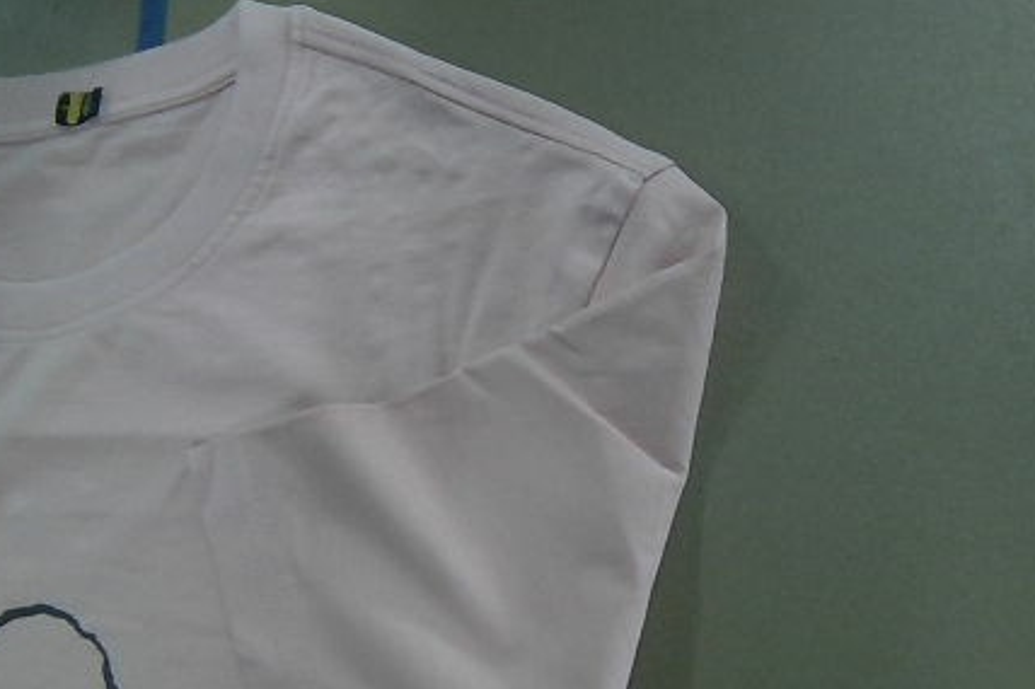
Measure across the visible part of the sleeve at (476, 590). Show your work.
Real size ≈ 13.1 cm
Opposite edges: (212, 554), (643, 613)
Apparent size = √((643 − 212)² + (613 − 554)²) = 435 px
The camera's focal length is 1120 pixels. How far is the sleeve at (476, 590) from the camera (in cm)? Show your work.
Depth = focal length × real size ÷ apparent size = 1120 × 13.1 ÷ 435 = 33.7 cm
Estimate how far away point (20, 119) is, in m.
0.375
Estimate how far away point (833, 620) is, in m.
0.296
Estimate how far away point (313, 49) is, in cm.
35.7
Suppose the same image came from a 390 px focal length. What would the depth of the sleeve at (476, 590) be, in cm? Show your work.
Depth = focal length × real size ÷ apparent size = 390 × 13.1 ÷ 435 = 11.7 cm
